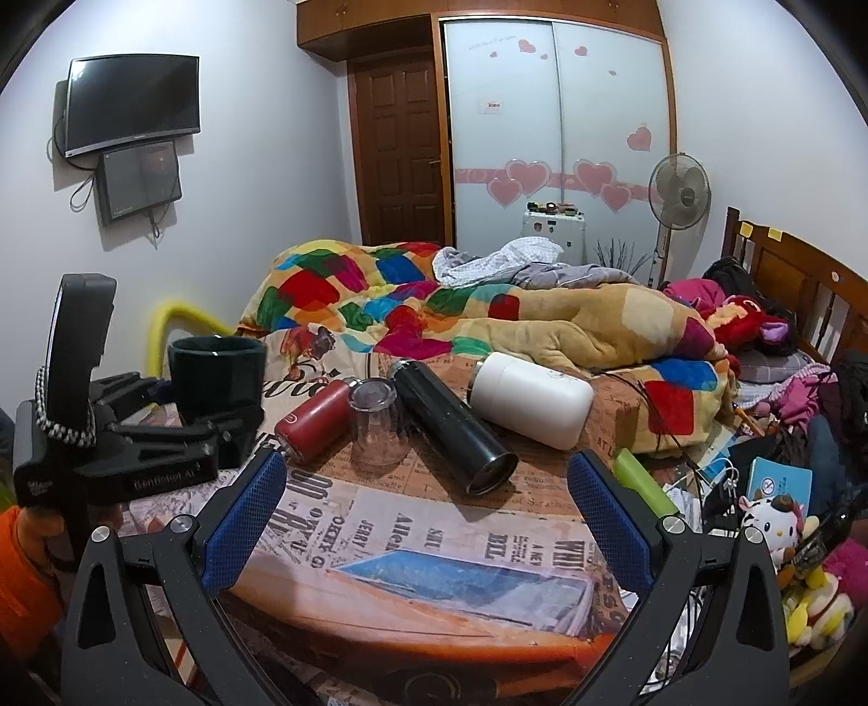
In camera terms, the target is the red bottle at (312, 415): what left/right, up/down and forward/back move should the black flask at (450, 428) make to get there? Measure in cm. Positive means right and up and forward. Answer: -15.3, 0.5, 3.4
In the photo, is the red bottle right or left of the white flask at (529, 399)? Answer: left
With an aperture of 6 centimetres, is the gripper too narrow for the white flask at (529, 399)? Yes or no? Answer: yes
